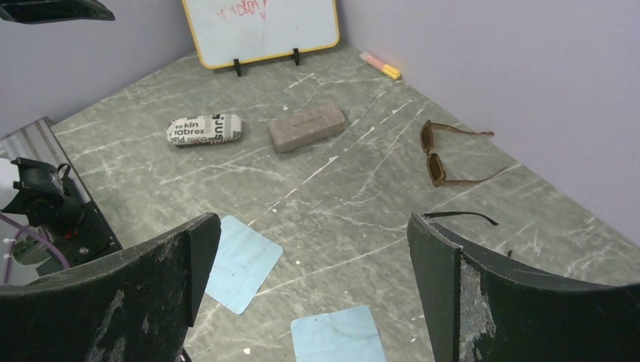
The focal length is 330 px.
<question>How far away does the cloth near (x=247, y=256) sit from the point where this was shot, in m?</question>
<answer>0.591m</answer>
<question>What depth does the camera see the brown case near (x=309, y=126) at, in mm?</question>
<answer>695mm</answer>
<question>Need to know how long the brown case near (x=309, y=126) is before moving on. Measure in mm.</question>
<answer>161mm</answer>
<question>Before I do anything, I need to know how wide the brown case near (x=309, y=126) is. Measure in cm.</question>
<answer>7.0cm</answer>
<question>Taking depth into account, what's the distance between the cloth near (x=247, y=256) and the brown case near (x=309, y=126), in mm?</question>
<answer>292mm</answer>
